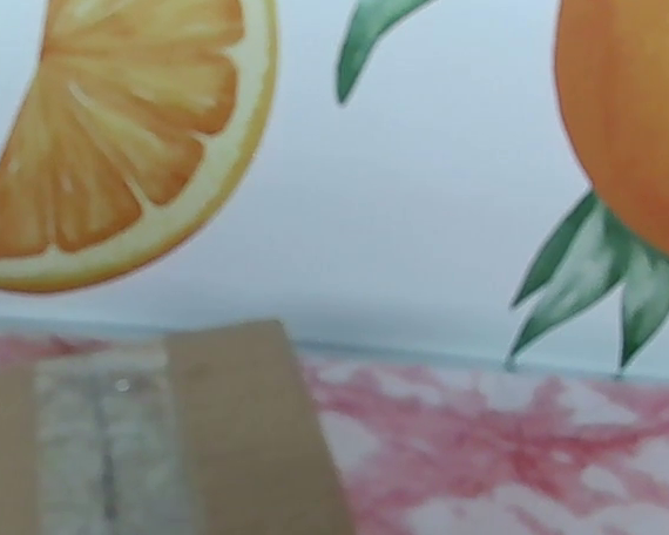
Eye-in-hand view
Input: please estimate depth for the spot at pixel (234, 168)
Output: approximately 43.8 centimeters
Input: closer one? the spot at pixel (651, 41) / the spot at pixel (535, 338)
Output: the spot at pixel (651, 41)
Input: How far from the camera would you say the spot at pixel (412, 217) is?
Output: approximately 44.8 centimeters
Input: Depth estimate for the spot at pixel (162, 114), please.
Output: approximately 41.8 centimeters
